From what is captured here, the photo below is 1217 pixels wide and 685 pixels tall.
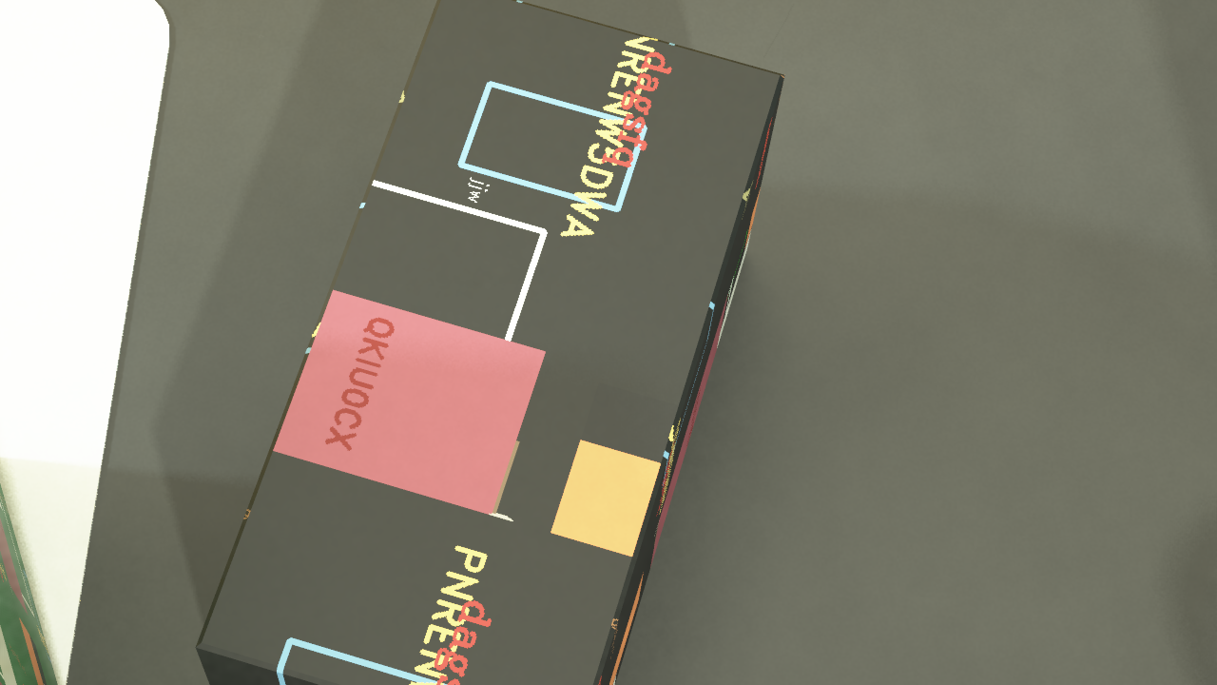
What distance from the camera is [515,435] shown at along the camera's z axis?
0.419m

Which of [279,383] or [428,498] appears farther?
[279,383]

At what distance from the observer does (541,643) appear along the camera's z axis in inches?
15.95

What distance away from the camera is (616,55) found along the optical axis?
447 millimetres

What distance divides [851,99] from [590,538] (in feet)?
0.502

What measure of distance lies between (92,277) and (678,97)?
13.3cm

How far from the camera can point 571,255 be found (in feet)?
1.416

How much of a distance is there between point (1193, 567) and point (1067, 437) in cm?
3.5

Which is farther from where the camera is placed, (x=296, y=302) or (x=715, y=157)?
(x=296, y=302)

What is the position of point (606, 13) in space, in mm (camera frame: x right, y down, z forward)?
(-1, -69, 535)

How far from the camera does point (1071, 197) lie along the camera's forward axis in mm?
523

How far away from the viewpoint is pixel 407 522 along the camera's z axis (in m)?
0.412

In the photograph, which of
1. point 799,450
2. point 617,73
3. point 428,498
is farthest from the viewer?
point 799,450

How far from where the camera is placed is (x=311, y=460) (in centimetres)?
41.5

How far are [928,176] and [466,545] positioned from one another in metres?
0.158

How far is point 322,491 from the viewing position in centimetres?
41.3

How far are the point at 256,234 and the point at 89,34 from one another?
0.189 ft

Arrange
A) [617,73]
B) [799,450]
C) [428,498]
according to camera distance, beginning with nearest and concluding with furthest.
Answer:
[428,498]
[617,73]
[799,450]

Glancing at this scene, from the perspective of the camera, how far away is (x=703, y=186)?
43.8 centimetres

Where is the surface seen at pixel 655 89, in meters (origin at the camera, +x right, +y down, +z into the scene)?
(0.008, -0.044, 0.445)

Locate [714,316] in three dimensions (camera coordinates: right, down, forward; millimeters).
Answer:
(18, -5, 444)

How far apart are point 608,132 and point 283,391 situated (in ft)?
0.320
